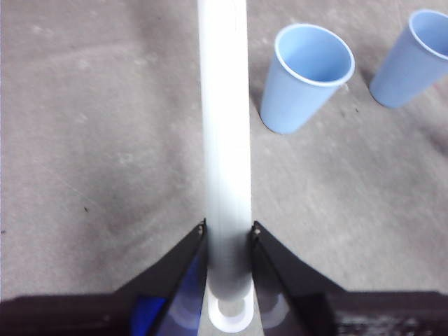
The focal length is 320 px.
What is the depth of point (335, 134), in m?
0.416
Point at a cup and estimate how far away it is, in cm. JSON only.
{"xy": [313, 62], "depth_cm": 37.1}
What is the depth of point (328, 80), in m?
0.360
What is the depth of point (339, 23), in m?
0.525
